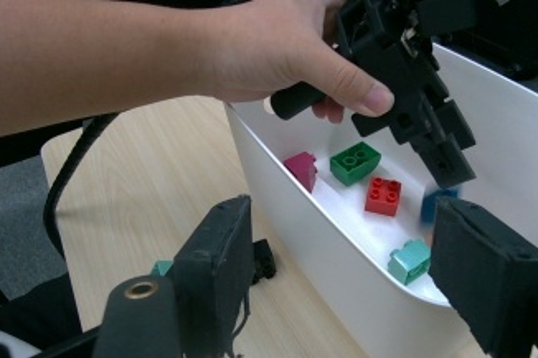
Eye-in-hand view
**Question:** Give me the width of the green brick at (353, 162), please. I need it in cm.
**Answer:** Roughly 3.8 centimetres.

**Question:** how long is the thing, the green brick at (353, 162)
I need it in cm.
**Answer:** Approximately 5.6 centimetres.

**Question:** Please report the distance between the lens and the green brick at (353, 162). I need it in cm.
**Answer:** It's roughly 38.8 centimetres from the lens.

